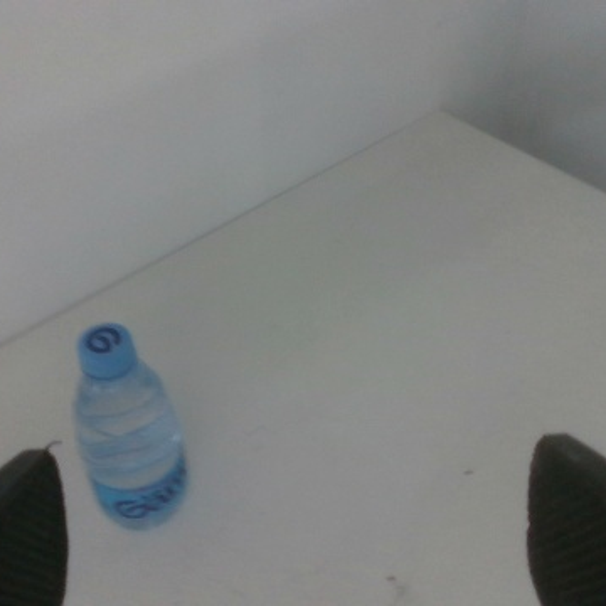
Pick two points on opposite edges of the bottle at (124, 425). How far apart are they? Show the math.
Actual size ≈ 6.2 cm
Opposite edges: (78, 442), (173, 408)
Apparent size = √((173 − 78)² + (442 − 408)²) = 101 px
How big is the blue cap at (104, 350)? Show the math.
Actual size ≈ 3.2 cm
Opposite edges: (78, 350), (135, 350)
Apparent size = 135 − 78 = 57 px
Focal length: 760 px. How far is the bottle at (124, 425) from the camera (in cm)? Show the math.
Depth = focal length × actual size ÷ apparent size = 760 × 6.2 ÷ 101 = 46.7 cm
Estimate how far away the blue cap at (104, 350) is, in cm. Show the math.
Depth = focal length × actual size ÷ apparent size = 760 × 3.2 ÷ 57 = 42.7 cm
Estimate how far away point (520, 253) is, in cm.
72.7
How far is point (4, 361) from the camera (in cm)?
67.4
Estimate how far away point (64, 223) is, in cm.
64.8
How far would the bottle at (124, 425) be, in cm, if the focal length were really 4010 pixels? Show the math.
Depth = focal length × actual size ÷ apparent size = 4010 × 6.2 ÷ 101 = 246.2 cm
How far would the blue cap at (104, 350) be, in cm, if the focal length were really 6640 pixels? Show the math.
Depth = focal length × actual size ÷ apparent size = 6640 × 3.2 ÷ 57 = 372.8 cm
